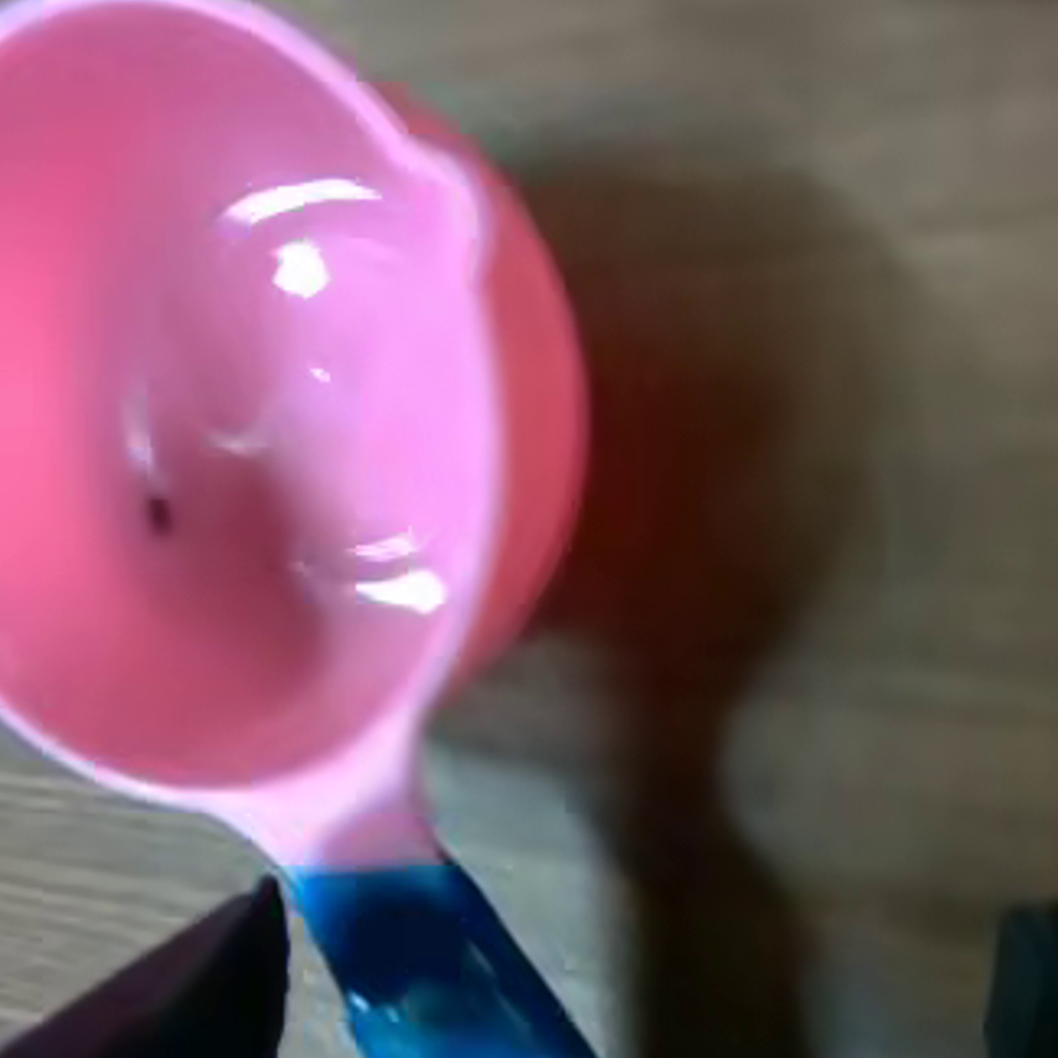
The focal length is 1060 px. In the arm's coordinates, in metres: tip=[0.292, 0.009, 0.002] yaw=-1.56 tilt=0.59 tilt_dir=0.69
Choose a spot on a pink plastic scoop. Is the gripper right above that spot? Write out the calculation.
Pink plastic scoop: at (217, 432)
Where the gripper would land: (724, 897)
Error right in the picture ≈ -0.060 m
Error up in the picture ≈ 0.051 m
Picture right, in the arm's axes = (cos(yaw), sin(yaw)) = (cos(-1.56), sin(-1.56)) = (0.011, -1.000)
Picture up, in the arm's axes = (-sin(yaw), cos(yaw)) = (1.000, 0.011)
Move = error right × picture right + error up × picture up = -0.060 × (0.011, -1.000) + 0.051 × (1.000, 0.011) = (0.050, 0.061) m
Target = tip + move = (0.292, 0.009) + (0.050, 0.061) = (0.342, 0.070) m
Distance to move = √(0.050² + 0.061²) = 0.079 m
Lined up (within 0.02 m)? 0.079 ≥ 0.02, so no
